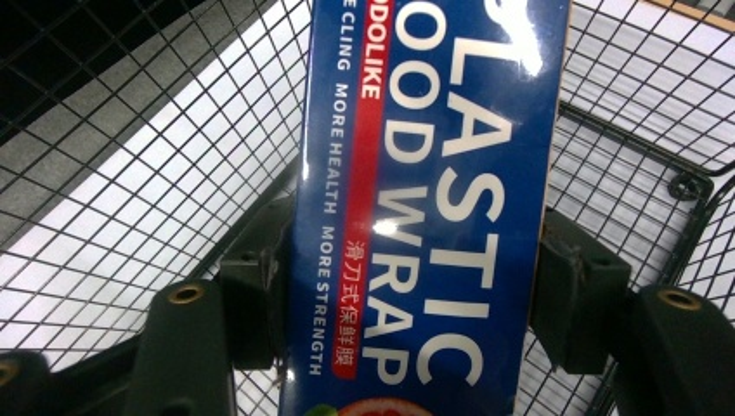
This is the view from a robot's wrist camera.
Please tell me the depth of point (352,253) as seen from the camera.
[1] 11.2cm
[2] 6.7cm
[2] 6.7cm
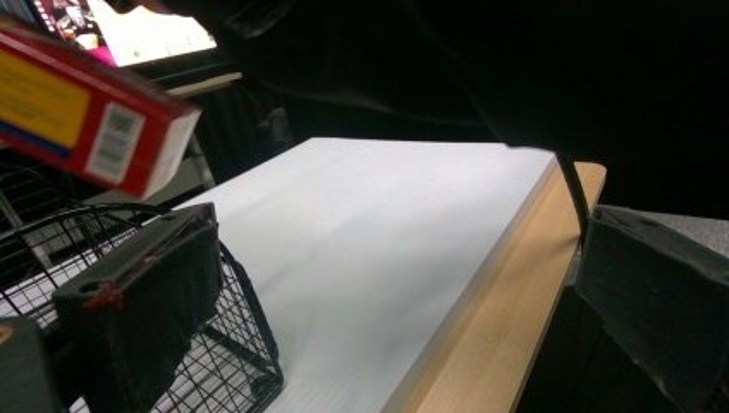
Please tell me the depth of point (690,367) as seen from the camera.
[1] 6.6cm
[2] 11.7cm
[1] 6.6cm
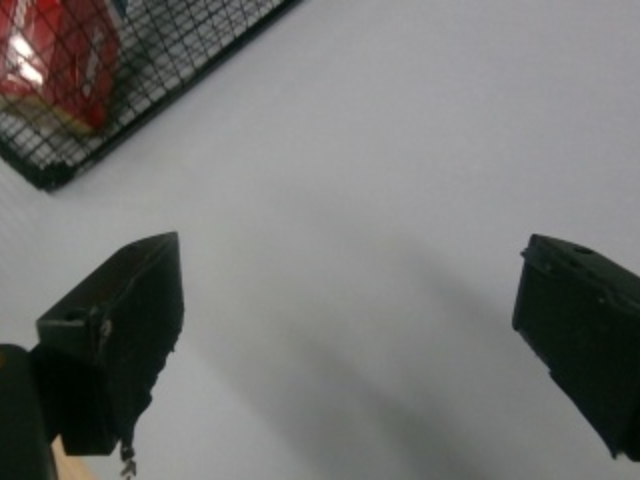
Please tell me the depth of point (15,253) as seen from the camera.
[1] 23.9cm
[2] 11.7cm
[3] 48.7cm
[1] 23.9cm
